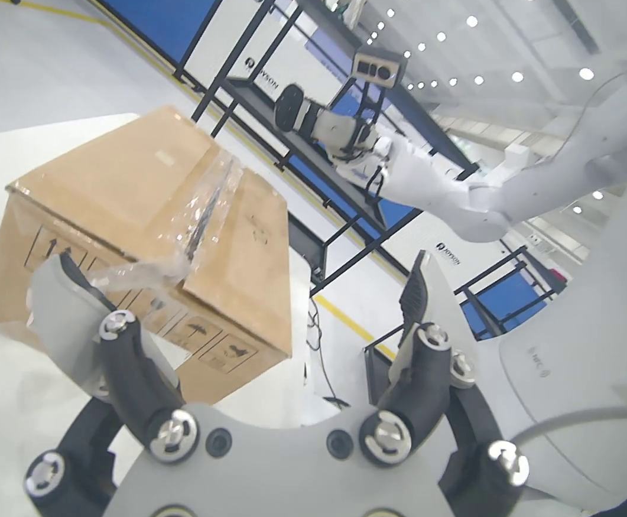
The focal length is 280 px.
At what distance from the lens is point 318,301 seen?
195.3cm

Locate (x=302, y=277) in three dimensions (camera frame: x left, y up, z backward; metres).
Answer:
(0.028, -0.048, -0.733)

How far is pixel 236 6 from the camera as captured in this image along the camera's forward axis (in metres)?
2.36

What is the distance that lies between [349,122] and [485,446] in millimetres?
374

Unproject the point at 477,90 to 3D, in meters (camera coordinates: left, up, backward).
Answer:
(-3.032, 3.079, -5.207)

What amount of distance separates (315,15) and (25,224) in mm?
947

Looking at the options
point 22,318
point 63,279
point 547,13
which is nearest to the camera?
point 63,279

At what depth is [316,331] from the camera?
1.72 metres

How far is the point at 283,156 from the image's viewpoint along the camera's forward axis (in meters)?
3.14

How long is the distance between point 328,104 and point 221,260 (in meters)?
2.95

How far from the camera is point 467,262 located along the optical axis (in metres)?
3.58

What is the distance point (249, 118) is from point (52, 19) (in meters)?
1.83

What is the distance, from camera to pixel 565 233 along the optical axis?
4.49 m

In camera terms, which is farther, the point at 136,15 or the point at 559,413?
the point at 136,15

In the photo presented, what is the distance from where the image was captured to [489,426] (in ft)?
0.25

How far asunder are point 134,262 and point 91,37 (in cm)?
304.3

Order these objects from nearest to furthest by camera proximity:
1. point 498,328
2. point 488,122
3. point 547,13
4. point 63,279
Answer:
point 63,279 < point 498,328 < point 547,13 < point 488,122

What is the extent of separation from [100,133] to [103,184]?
39.7 cm

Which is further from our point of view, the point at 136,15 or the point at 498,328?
the point at 136,15

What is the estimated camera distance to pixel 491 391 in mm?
375

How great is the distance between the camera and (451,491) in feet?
0.23

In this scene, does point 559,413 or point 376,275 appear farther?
point 376,275

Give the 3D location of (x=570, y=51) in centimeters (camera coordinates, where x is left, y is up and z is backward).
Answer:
(-356.9, 283.9, -375.4)
